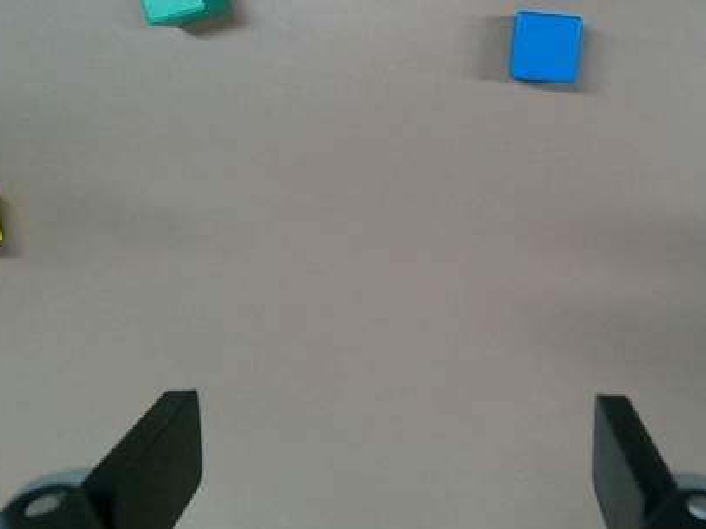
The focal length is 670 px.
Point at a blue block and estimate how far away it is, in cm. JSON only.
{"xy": [545, 37], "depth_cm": 49.7}
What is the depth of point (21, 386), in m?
0.628
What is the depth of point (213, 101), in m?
0.570
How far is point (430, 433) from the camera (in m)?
0.609
